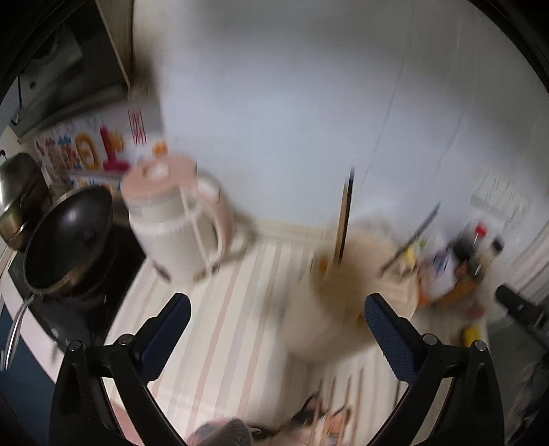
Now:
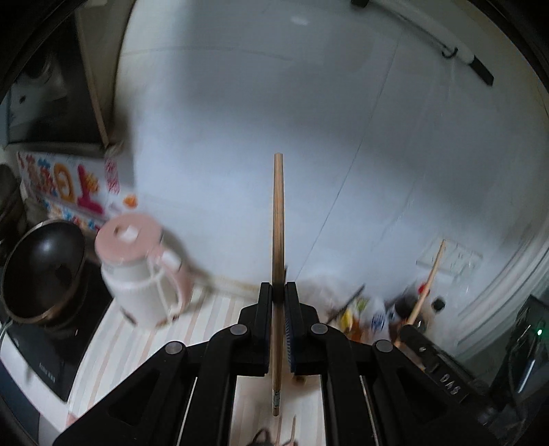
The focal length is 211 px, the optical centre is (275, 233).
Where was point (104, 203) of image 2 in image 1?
[132, 160]
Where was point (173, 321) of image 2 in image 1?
[213, 272]
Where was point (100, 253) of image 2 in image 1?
[125, 195]
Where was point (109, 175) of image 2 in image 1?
[135, 126]
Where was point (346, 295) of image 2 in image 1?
[406, 232]
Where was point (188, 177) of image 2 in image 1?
[222, 108]
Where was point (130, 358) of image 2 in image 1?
hidden
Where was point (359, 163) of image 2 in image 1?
[406, 79]
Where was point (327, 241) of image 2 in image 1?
[381, 168]
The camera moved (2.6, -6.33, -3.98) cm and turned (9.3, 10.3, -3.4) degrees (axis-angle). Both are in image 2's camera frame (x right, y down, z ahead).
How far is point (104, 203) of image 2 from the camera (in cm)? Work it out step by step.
Match in image 1: (132, 160)
Lens distortion: too large to triangulate
Depth ≈ 39.7 cm
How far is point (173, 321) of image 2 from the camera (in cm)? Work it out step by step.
Match in image 1: (213, 272)
Lens distortion: too large to triangulate
Depth ≈ 42.1 cm
